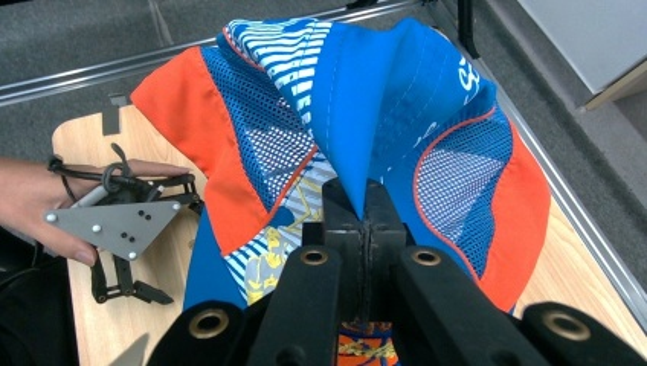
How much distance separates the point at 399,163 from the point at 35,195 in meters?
0.326

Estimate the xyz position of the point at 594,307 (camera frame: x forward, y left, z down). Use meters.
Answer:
(0.399, -0.329, 0.152)

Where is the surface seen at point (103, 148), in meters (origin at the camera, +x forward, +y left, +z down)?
(0.428, 0.286, -0.044)

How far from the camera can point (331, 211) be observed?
0.090 metres

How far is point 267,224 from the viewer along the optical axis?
0.134m

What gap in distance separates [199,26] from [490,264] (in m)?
1.458

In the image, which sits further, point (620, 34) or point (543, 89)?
point (543, 89)

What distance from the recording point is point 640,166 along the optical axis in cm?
121.2

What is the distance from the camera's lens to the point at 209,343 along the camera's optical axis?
0.170ft

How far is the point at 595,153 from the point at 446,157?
1453 millimetres

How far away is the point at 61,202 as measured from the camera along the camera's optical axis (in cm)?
29.6

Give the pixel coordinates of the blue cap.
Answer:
(397, 115)

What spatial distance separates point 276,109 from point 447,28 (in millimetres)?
1492

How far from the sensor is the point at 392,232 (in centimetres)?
7.8

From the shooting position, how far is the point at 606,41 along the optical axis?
1.133 meters

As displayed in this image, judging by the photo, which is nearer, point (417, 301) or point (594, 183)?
point (417, 301)

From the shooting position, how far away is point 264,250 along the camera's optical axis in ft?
0.431

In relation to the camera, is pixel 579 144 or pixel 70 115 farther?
pixel 579 144
